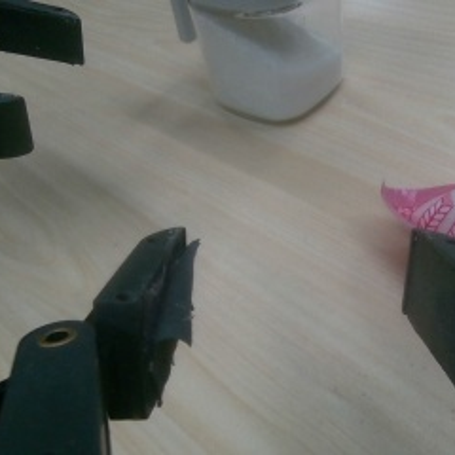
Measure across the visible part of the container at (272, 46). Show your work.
True size ≈ 8.1 cm
Edges: (205, 60), (342, 60)
Size in pixels = 342 - 205 = 137 px
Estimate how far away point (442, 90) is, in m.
0.24
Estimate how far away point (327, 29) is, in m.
0.23
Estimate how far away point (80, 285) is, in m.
0.20
